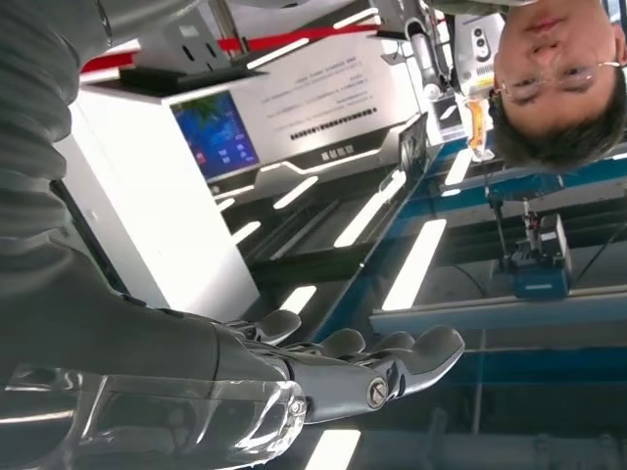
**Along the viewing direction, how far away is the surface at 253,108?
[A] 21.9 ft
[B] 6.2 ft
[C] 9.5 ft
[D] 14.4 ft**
[A]

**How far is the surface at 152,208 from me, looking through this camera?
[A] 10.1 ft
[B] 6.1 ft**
[A]

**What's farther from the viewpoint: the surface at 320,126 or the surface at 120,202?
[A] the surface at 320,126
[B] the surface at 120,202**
[A]

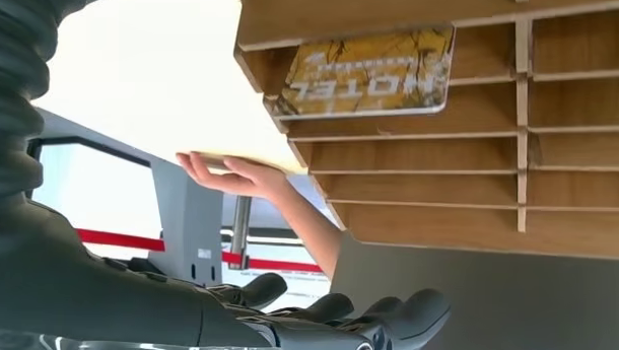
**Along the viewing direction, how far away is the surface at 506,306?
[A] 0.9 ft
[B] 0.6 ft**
[A]

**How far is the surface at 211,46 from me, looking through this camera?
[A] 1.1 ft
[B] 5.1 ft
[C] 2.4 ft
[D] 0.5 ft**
[A]

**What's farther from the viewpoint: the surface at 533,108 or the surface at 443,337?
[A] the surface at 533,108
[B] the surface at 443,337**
[B]

